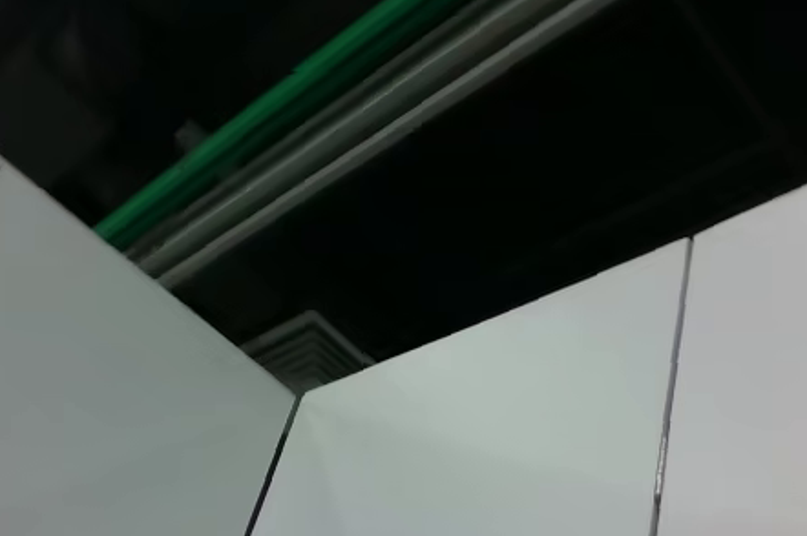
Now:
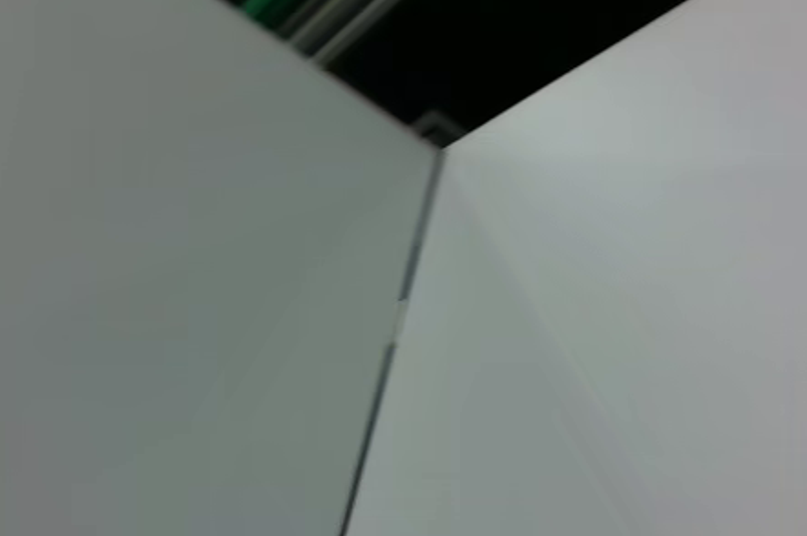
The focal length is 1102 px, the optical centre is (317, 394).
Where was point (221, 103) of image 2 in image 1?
[81, 337]
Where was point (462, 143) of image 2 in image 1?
[317, 394]
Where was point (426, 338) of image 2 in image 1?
out of view
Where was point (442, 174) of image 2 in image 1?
[297, 417]
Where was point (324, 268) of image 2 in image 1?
[165, 508]
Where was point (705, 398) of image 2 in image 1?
out of view
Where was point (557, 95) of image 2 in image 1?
[406, 367]
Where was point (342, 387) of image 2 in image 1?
out of view
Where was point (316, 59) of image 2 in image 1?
[201, 254]
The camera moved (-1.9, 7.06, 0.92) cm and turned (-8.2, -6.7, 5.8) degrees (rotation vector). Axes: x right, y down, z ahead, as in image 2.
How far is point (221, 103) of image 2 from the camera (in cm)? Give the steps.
Match in image 1: (81, 337)
Lens distortion: small
With the camera's turn undone = (81, 337) rotated by (8.2, 6.7, -5.8) degrees = (198, 197)
Shift in y = 197 − 103 = 94 px
Pixels from centre = 197 − 394 = -197 px
Depth = (focal length × move down − pixels from centre × move ahead) / shift = (1102 × 7.06 − (-197) × 0.92) / 94 = (7780.12 − (-181.24)) / 94 = 7961.36 / 94 = 84.7 cm
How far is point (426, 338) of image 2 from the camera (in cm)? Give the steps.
Match in image 1: out of view, so can't triangulate
Depth ≈ 86.1 cm
